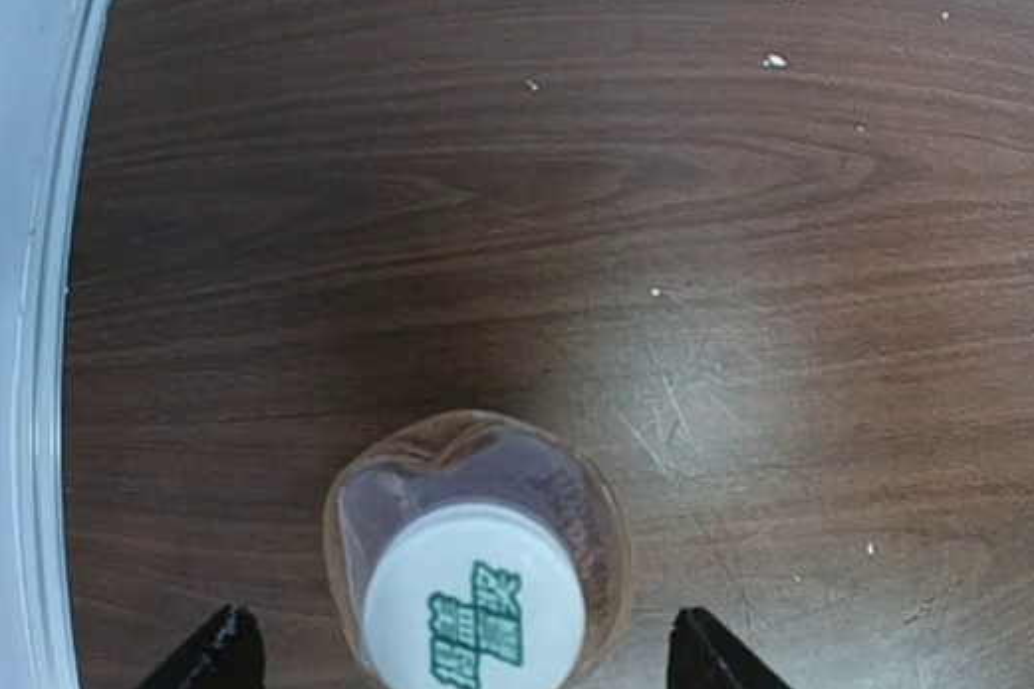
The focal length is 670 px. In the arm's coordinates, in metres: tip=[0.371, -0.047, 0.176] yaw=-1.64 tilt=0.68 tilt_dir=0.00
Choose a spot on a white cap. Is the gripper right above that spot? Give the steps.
White cap: at (473, 612)
Where the gripper would land: (465, 646)
Error right in the picture ≈ 0.002 m
Error up in the picture ≈ 0.009 m
Picture right, in the arm's axes = (cos(yaw), sin(yaw)) = (cos(-1.64), sin(-1.64)) = (-0.069, -0.998)
Picture up, in the arm's axes = (-sin(yaw), cos(yaw)) = (0.998, -0.069)
Move = error right · picture right + error up · picture up = 0.002 · (-0.069, -0.998) + 0.009 · (0.998, -0.069) = (0.009, -0.003) m
Goal = tip + move = (0.371, -0.047) + (0.009, -0.003) = (0.380, -0.050) m
Distance to move = √(0.009² + (-0.003)²) = 0.009 m
Lined up (within 0.02 m)? 0.009 < 0.02, so yes
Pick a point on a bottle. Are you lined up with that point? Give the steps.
Bottle: at (477, 543)
Where the gripper would land: (465, 646)
Error right in the picture ≈ 0.003 m
Error up in the picture ≈ 0.018 m
Picture right, in the arm's axes = (cos(yaw), sin(yaw)) = (cos(-1.64), sin(-1.64)) = (-0.069, -0.998)
Picture up, in the arm's axes = (-sin(yaw), cos(yaw)) = (0.998, -0.069)
Move = error right · picture right + error up · picture up = 0.003 · (-0.069, -0.998) + 0.018 · (0.998, -0.069) = (0.018, -0.004) m
Goal = tip + move = (0.371, -0.047) + (0.018, -0.004) = (0.389, -0.051) m
Distance to move = √(0.018² + (-0.004)²) = 0.018 m
Lined up (within 0.02 m)? 0.018 < 0.02, so yes
